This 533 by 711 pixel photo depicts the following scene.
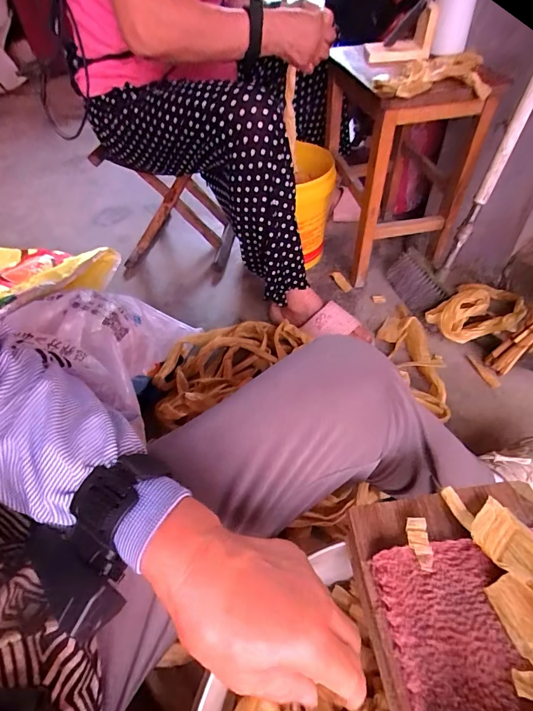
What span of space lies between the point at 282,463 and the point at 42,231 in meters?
1.24

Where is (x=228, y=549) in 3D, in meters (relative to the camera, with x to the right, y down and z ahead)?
(-0.022, 0.114, 0.229)

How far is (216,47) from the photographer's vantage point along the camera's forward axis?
2.010 ft

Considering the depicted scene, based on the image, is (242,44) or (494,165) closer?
(242,44)

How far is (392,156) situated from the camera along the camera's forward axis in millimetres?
1059

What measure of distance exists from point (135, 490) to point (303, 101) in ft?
3.54

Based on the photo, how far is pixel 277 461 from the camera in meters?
0.31

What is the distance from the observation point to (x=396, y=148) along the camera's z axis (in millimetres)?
1019

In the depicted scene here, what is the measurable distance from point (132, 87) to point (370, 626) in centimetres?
86.8

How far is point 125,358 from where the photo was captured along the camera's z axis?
67.0cm

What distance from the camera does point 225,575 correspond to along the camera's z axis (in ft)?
0.72

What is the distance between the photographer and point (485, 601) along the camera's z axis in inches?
10.58

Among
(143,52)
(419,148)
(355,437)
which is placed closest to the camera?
(355,437)

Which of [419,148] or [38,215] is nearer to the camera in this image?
[419,148]

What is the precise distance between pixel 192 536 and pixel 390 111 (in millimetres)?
728

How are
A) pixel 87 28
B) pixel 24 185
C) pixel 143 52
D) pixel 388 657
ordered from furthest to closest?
pixel 24 185
pixel 87 28
pixel 143 52
pixel 388 657

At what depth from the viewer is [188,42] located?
23.68 inches

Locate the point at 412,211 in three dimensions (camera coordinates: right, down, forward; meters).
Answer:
(0.427, -0.420, 1.143)

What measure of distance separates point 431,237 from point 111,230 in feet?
3.03

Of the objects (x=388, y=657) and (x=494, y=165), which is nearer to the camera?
(x=388, y=657)

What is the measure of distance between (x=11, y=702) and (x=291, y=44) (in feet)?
2.84

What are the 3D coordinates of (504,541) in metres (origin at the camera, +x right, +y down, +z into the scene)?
(0.177, 0.138, 0.290)

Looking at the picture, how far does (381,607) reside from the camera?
27.3cm
